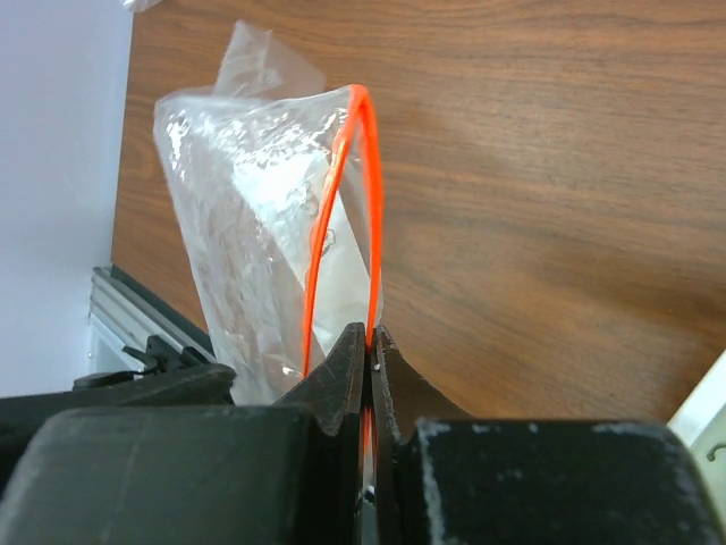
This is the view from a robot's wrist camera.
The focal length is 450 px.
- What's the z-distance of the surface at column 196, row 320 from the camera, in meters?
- 0.524 m
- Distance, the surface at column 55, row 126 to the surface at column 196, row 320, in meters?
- 0.320 m
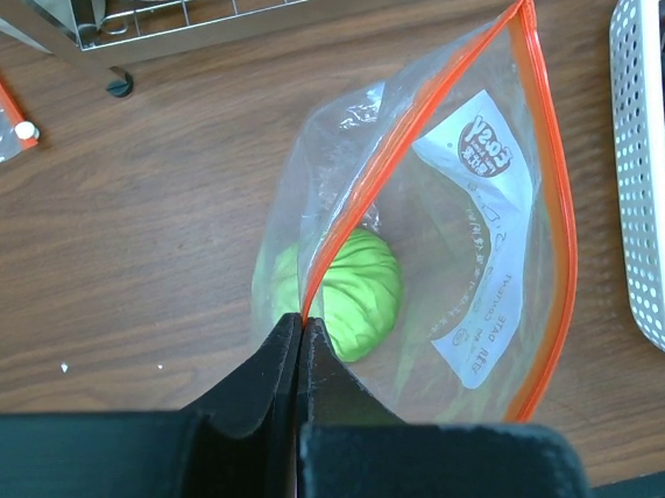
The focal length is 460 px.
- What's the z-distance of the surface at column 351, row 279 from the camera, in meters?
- 0.292 m
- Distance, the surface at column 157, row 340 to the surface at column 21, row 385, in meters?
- 0.134 m
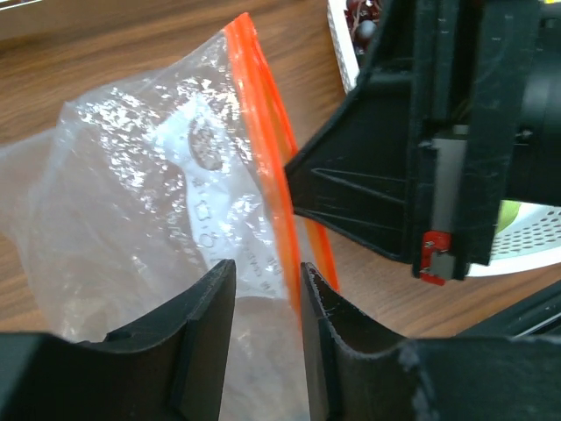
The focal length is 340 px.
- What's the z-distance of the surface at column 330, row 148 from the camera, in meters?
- 0.139 m
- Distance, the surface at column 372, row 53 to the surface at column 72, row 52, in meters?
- 0.375 m
